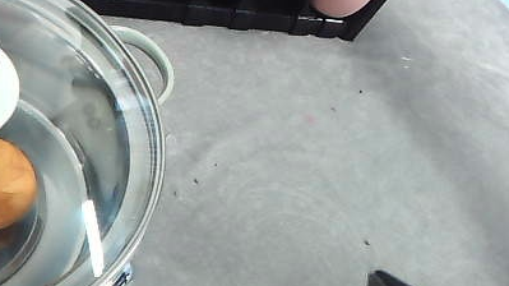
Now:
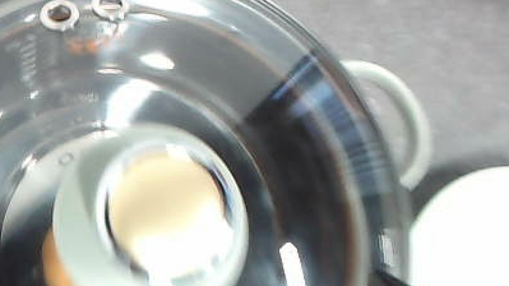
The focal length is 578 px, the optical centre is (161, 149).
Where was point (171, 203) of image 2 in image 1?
out of view
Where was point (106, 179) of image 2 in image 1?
out of view
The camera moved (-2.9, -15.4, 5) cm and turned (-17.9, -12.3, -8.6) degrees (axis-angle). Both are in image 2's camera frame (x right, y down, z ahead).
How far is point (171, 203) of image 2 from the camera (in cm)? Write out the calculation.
In image 1: out of view, so can't triangulate
Estimated depth ≈ 18.8 cm
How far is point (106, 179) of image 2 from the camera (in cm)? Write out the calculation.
In image 1: out of view, so can't triangulate
Estimated depth ≈ 18.7 cm
